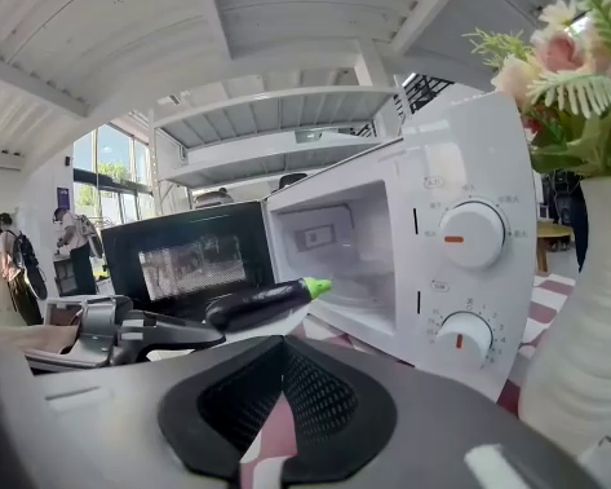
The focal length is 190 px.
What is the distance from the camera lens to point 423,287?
14.2 centimetres

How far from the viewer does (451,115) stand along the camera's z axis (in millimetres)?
93

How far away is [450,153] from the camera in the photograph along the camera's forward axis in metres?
0.103

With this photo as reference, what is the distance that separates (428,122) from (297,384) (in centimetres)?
17.5

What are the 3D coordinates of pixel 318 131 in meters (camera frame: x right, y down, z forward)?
(0.150, -1.156, 1.840)

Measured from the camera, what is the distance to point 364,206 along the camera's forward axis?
1.655 ft

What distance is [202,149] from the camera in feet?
5.420

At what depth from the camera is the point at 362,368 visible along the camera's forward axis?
0.241 ft

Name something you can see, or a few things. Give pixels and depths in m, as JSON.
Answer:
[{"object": "eggplant", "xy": [256, 304], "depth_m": 0.218}]

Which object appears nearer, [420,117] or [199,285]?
[420,117]

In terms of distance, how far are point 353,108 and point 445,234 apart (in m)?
1.820

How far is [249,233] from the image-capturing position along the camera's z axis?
40.8cm

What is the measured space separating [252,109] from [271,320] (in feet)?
5.069

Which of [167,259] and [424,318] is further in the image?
[167,259]

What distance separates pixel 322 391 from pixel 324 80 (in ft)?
14.769

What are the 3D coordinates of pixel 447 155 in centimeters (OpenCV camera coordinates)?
(9.1, -5.5, 10.4)

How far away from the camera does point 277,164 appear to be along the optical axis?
1.471 m

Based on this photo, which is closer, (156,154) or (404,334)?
(404,334)
